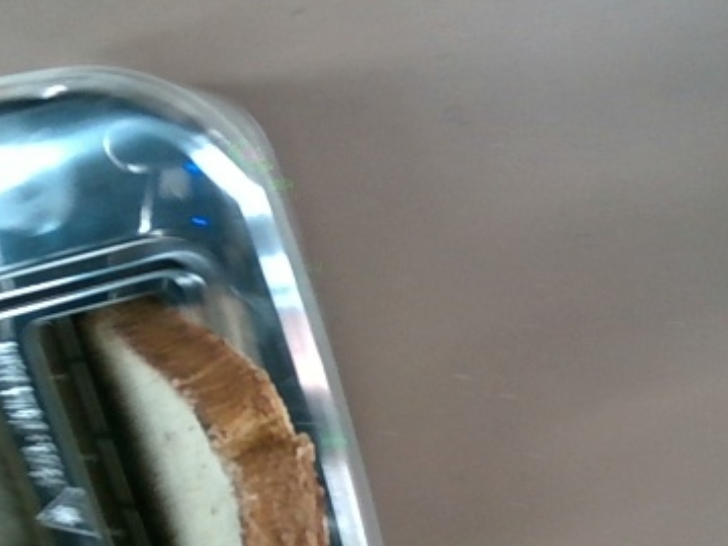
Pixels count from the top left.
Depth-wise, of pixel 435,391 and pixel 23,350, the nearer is pixel 23,350.
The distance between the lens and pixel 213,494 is 201 millimetres.
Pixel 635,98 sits 389 millimetres from the camera.
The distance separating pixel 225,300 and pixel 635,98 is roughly 270 millimetres.
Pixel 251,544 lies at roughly 127 millimetres from the camera.
